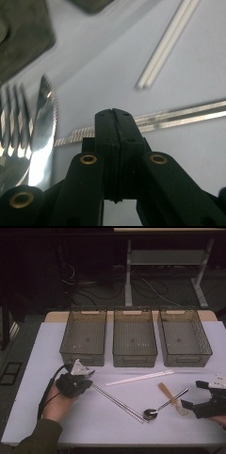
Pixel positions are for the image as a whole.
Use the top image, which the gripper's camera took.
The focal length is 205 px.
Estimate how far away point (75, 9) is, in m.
0.178
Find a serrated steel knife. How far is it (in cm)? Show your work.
Pixel: (43, 127)
Endpoints: (33, 131), (55, 134)
Size in the image = sqrt((55 - 33)^2 + (134 - 131)^2) = 22 px
Physical size: about 1.4 cm
Distance from the camera = focal length * physical size / size in the image = 205 * 1.4 / 22 = 13.0 cm
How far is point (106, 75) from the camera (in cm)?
15.1
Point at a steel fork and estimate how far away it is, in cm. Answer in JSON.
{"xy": [11, 137], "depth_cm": 13.4}
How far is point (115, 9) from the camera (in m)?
0.177
